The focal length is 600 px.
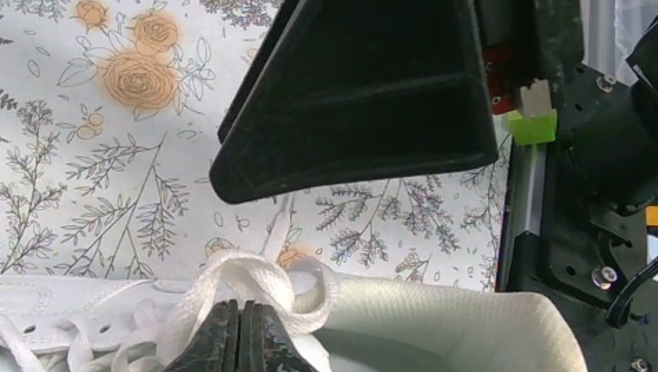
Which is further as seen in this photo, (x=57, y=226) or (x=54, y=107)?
(x=54, y=107)

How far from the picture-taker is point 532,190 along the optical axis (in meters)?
0.404

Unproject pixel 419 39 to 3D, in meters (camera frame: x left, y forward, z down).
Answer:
(-0.021, 0.149, -0.035)

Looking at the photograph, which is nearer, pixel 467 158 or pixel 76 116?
pixel 467 158

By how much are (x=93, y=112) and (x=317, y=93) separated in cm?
20.0

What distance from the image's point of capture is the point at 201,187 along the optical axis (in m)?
0.316

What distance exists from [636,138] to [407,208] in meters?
0.139

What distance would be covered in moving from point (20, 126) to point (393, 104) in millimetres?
223

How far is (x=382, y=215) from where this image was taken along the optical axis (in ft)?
1.154

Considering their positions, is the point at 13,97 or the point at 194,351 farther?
the point at 13,97

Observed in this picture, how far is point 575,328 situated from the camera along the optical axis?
35.5 cm

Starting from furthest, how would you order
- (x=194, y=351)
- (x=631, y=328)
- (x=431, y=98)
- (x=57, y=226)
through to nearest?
(x=631, y=328) > (x=57, y=226) > (x=431, y=98) > (x=194, y=351)

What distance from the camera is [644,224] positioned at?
1.360 ft

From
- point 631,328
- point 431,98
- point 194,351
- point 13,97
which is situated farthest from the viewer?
point 631,328

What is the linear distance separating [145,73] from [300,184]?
0.205m

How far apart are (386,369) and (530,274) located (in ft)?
0.445

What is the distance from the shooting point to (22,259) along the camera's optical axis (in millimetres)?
260

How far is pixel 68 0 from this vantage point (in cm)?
35.0

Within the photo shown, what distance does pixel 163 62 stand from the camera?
0.352 metres

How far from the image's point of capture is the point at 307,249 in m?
0.320

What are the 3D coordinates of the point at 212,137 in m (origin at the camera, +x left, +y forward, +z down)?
(0.067, 0.336, -0.027)

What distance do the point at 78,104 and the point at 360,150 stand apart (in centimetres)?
21.1

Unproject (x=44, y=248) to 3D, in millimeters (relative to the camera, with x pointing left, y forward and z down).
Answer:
(135, 267, 29)
